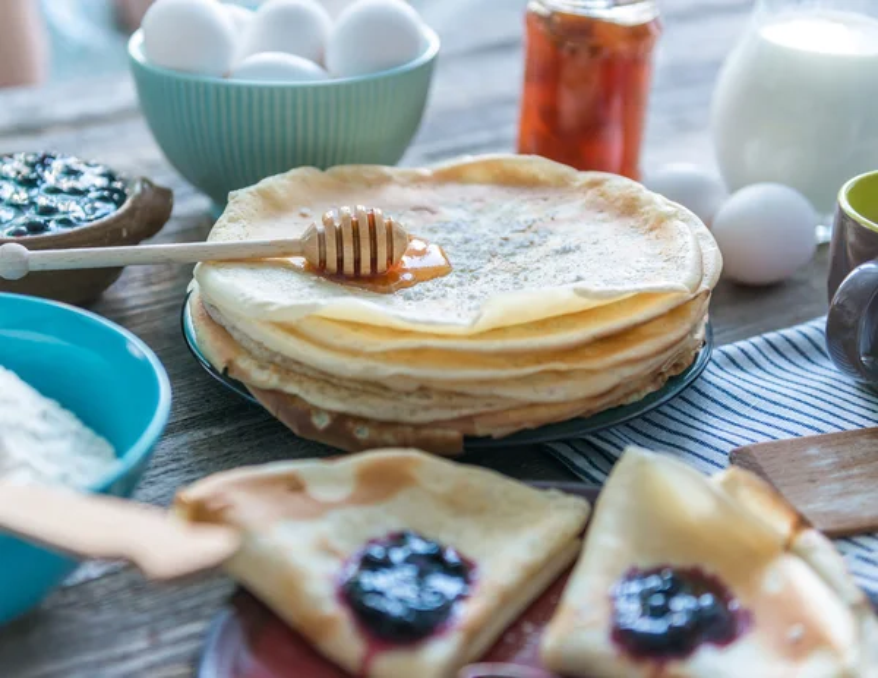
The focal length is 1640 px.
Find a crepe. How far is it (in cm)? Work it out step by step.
Pixel: (485, 243)
Edges: (199, 265), (713, 243)
Size in pixels = sqrt((713 - 199)^2 + (265 - 243)^2) = 514 px
Physical size ≈ 23.4 cm
Depth = focal length * physical size / size in pixels = 1640 * 23.4 / 514 = 74.7 cm
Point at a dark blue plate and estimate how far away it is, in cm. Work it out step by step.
Pixel: (521, 435)
Edges: (201, 365), (688, 387)
Size in pixels = sqrt((688 - 201)^2 + (387 - 365)^2) = 487 px
Physical size ≈ 20.0 cm
Depth = focal length * physical size / size in pixels = 1640 * 20.0 / 487 = 67.4 cm
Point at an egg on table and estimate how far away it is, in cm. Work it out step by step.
Pixel: (766, 233)
Edges: (723, 273), (805, 198)
Size in pixels = sqrt((805 - 723)^2 + (273 - 198)^2) = 111 px
Physical size ≈ 5.6 cm
Depth = focal length * physical size / size in pixels = 1640 * 5.6 / 111 = 82.7 cm
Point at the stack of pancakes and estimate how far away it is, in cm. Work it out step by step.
Pixel: (471, 327)
Edges: (195, 327), (717, 274)
Size in pixels = sqrt((717 - 195)^2 + (327 - 274)^2) = 525 px
Physical size ≈ 21.6 cm
Depth = focal length * physical size / size in pixels = 1640 * 21.6 / 525 = 67.5 cm
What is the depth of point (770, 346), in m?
0.784
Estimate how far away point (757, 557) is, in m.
0.589
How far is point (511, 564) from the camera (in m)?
0.588
